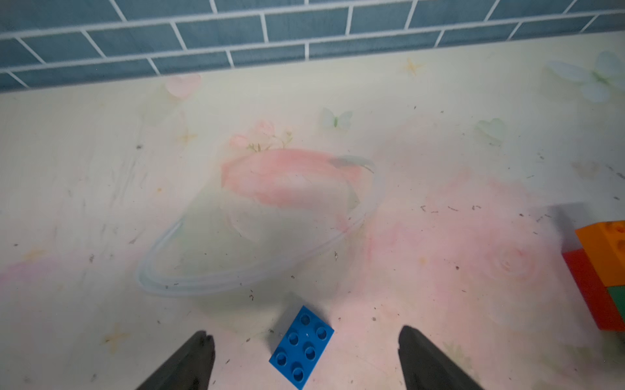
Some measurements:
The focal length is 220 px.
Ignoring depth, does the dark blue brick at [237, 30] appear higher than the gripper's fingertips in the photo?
Yes.

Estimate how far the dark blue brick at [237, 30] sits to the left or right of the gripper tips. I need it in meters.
Left by 0.096 meters.

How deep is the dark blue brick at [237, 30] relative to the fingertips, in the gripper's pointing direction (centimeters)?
About 32.2 centimeters.

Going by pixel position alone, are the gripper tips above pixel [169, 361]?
Yes.

